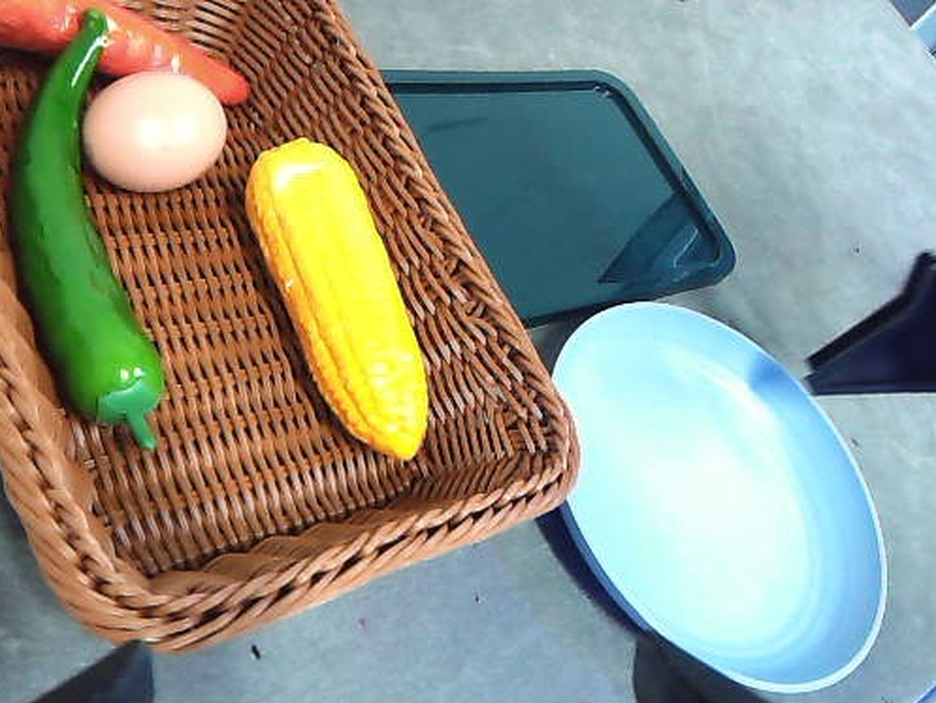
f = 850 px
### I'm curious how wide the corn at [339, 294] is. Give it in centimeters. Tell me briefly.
Measured across, the corn at [339, 294] comes to 4.2cm.

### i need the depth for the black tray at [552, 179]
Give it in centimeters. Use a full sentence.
The estimated depth of the black tray at [552, 179] from the camera is 50.0cm.

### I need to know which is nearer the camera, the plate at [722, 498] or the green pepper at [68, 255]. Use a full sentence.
Between the green pepper at [68, 255] and the plate at [722, 498], the nearer to the camera turns out to be the green pepper.

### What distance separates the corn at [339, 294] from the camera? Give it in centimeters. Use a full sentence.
The distance between the lens and the corn at [339, 294] is 32.1cm.

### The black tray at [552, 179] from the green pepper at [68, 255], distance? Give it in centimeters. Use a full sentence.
The Euclidean distance from the black tray at [552, 179] to the green pepper at [68, 255] measures 30.5cm.

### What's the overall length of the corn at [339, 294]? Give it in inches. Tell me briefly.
The estimated length of the corn at [339, 294] is 5.2in.

